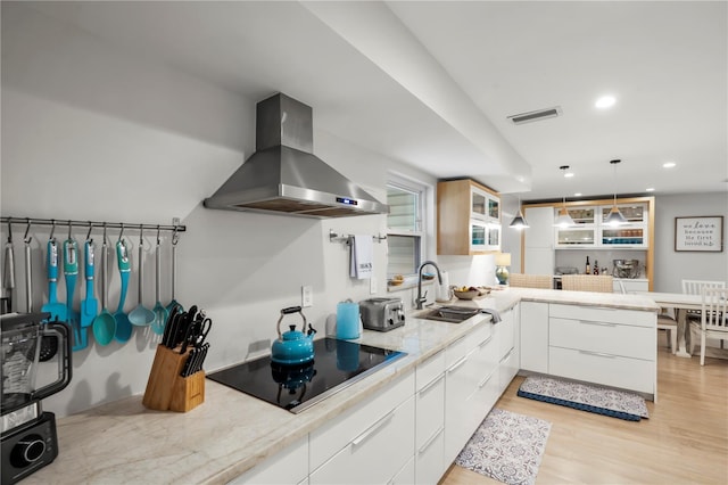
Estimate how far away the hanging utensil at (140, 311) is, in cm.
124.6
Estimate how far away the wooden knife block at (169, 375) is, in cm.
112.4
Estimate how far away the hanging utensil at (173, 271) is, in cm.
134.9
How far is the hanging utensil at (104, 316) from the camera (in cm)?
115.6
